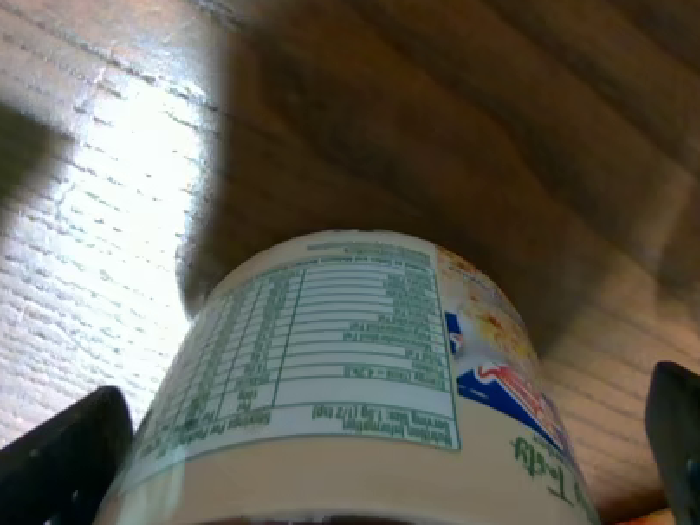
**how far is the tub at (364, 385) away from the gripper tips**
3.3 cm

